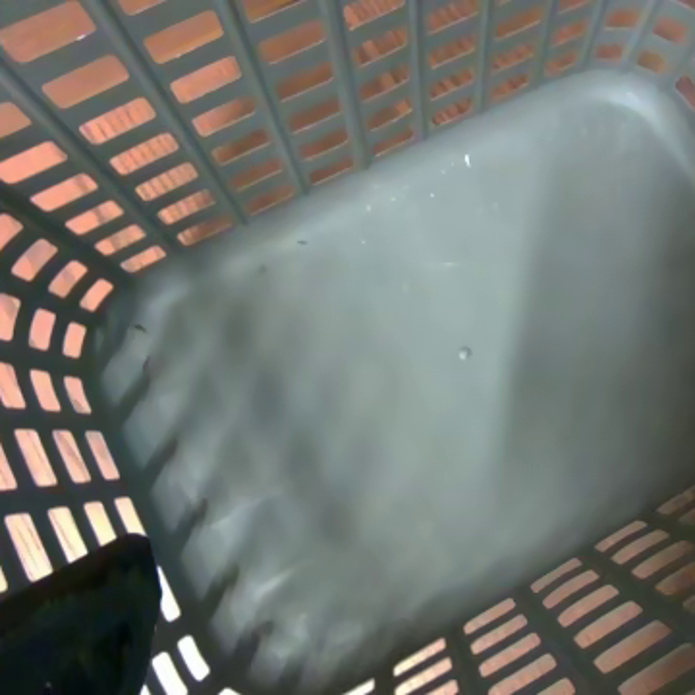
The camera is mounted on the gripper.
What is the distance that the fingertips are from the grey basket at (60, 141)?
Answer: Roughly 20.3 centimetres.
